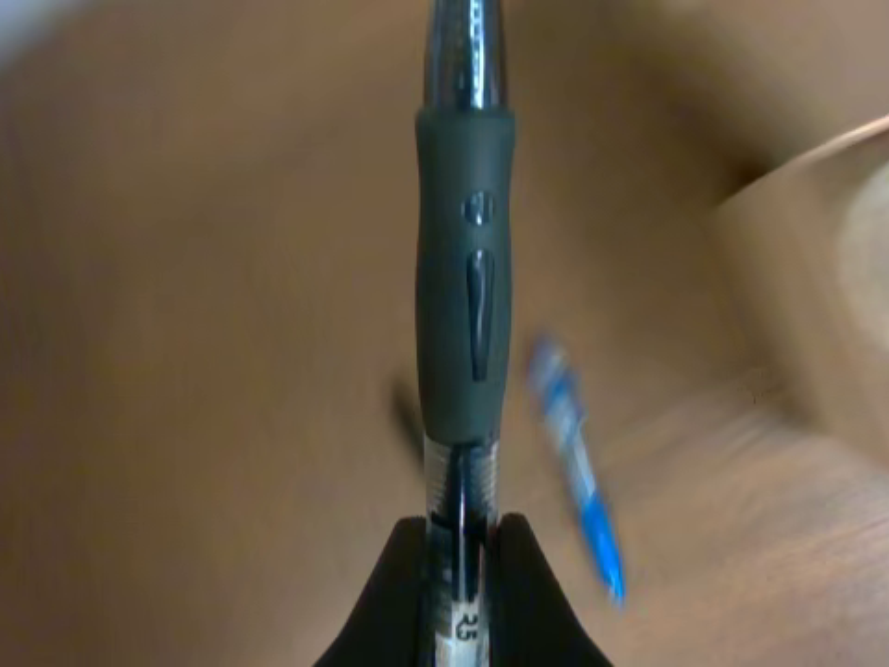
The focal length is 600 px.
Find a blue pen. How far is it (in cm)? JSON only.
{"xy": [550, 378], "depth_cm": 32.1}
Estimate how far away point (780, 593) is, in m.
0.310
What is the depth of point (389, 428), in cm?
33.7
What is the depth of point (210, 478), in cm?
35.7
